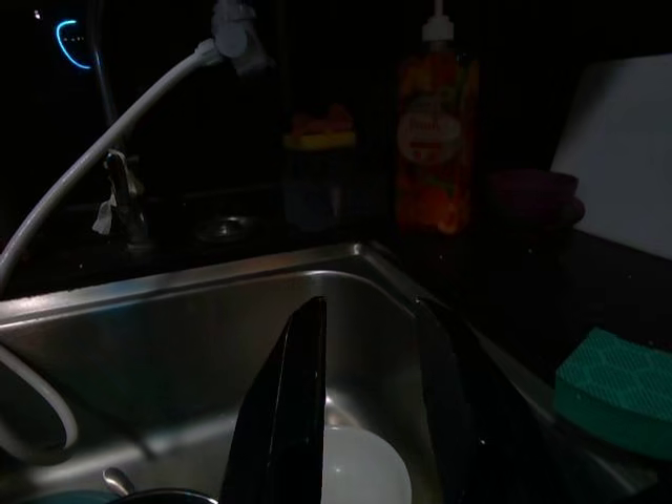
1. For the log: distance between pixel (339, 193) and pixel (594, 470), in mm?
roughly 385 millimetres
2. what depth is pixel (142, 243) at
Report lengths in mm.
roughly 497 millimetres
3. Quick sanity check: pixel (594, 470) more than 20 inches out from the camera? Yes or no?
no
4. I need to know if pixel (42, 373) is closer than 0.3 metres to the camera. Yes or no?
no
